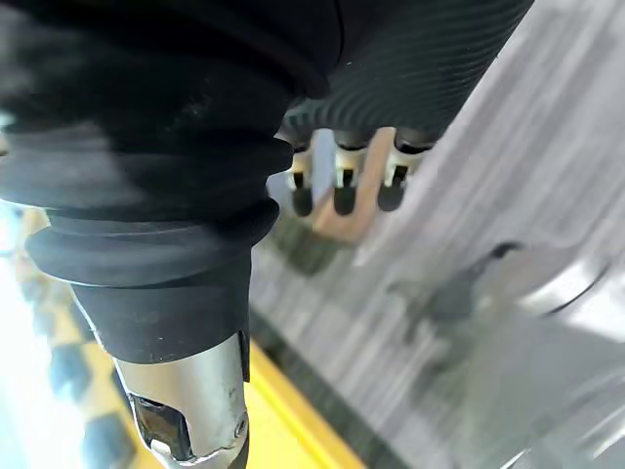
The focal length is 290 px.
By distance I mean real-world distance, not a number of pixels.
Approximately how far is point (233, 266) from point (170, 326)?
0.072 ft

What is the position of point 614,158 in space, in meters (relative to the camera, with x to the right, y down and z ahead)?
(0.487, -0.138, 0.449)

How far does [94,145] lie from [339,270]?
23.10 inches

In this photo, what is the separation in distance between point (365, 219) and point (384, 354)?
0.27 m

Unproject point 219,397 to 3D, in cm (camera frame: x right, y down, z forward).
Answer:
(-2.7, 4.7, 9.2)

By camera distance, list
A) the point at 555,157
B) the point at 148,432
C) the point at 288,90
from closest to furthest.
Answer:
the point at 288,90 < the point at 148,432 < the point at 555,157

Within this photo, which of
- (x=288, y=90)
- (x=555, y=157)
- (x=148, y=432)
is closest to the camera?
(x=288, y=90)

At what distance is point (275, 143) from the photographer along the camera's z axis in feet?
0.23

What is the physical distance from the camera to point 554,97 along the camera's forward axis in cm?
48.8

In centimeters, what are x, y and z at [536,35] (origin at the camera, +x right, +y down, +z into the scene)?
(40.7, -37.0, 50.3)

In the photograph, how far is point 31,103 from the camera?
0.04 m

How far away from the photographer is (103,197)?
53mm

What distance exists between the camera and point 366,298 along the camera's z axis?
59.2 centimetres

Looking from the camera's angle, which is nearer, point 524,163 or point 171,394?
point 171,394

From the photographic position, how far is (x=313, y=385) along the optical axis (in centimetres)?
62.3

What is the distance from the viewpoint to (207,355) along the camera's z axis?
85mm

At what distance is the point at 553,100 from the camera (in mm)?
488

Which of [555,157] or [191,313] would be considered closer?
[191,313]

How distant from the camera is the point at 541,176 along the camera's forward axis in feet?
1.60

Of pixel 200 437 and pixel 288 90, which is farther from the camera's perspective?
pixel 200 437

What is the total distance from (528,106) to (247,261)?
0.63 m

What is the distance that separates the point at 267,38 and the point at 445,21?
44mm

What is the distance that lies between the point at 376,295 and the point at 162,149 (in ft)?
1.87
